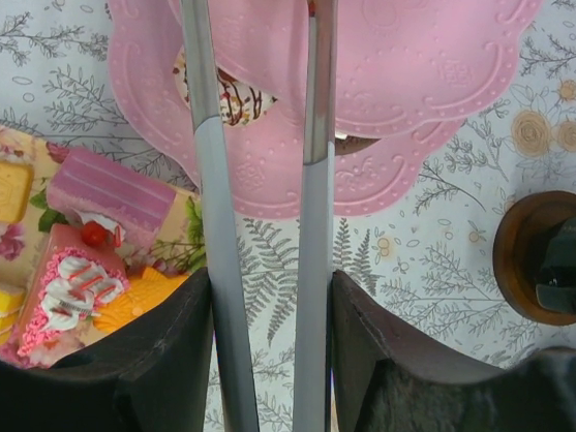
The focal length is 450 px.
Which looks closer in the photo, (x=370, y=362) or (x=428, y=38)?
(x=370, y=362)

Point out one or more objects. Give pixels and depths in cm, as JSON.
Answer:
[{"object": "pink cake", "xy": [109, 187], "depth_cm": 25.4}, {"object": "stand", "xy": [412, 45], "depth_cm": 22.5}]

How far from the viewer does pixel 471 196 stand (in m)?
0.357

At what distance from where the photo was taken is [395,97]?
21.3 centimetres

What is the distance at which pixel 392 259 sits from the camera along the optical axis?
1.104 feet

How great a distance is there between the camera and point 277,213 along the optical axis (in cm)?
29.6

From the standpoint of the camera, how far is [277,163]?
1.028 ft

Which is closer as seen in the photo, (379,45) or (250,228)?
(379,45)

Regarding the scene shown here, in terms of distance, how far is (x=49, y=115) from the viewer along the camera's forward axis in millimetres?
280

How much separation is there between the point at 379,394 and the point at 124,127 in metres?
0.270

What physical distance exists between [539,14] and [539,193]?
0.154m

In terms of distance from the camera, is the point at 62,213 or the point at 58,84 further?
the point at 58,84

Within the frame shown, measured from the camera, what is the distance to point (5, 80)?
0.900 feet

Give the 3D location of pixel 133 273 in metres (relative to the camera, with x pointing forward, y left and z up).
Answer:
(0.278, 0.097, -0.036)

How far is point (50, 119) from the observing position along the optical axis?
280 mm

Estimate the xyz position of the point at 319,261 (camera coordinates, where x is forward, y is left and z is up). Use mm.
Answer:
(134, -9, -14)

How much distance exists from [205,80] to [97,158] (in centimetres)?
15.2

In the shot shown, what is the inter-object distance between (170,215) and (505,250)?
0.837 ft
